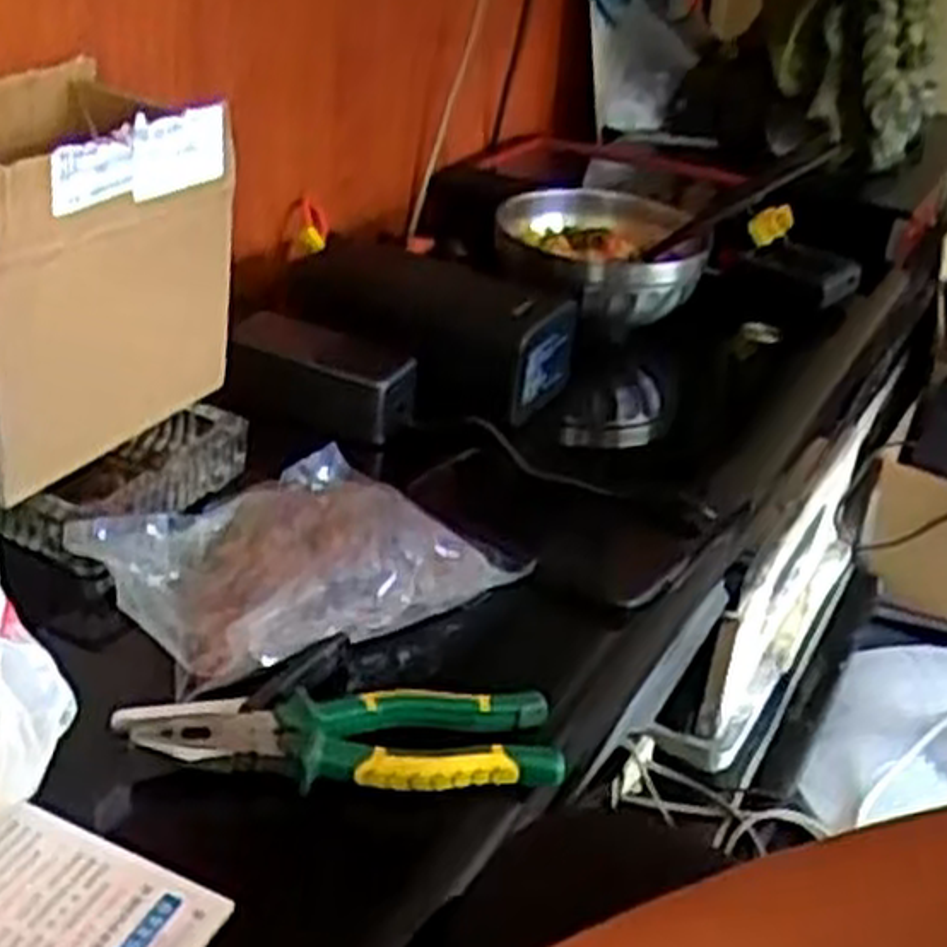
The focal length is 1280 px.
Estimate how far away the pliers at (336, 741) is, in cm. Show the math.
Edges: (110, 727), (539, 727)
Physical span parallel to the image plane: about 19.9 cm
Apparent span = 539 - 110 = 429 px
Distance from the camera = focal length * physical span / apparent span = 1280 * 19.9 / 429 = 59.4 cm
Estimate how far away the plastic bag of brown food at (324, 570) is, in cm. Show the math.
Edges: (64, 538), (530, 568)
Physical span parallel to the image plane: about 25.4 cm
Apparent span = sqrt((530 - 64)^2 + (568 - 538)^2) = 467 px
Distance from the camera = focal length * physical span / apparent span = 1280 * 25.4 / 467 = 69.6 cm
